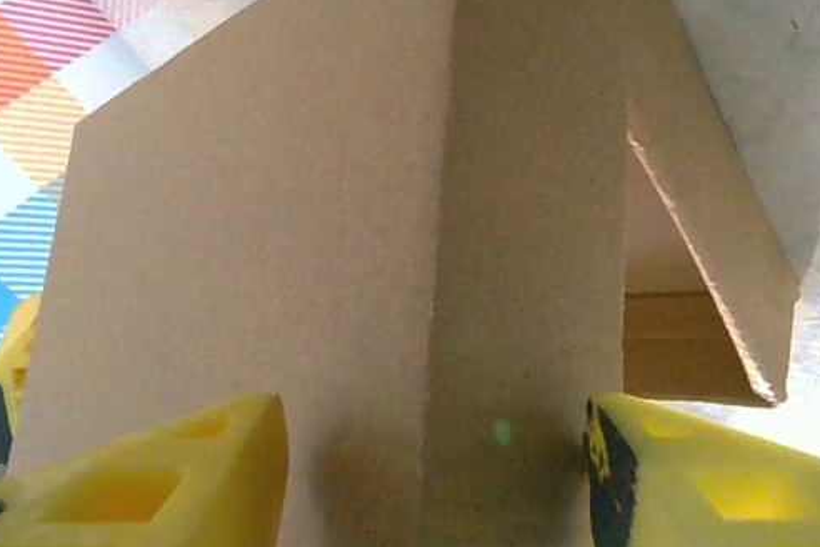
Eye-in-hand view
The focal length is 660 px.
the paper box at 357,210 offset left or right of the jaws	0.4 inches to the left.
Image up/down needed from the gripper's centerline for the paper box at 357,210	Up.
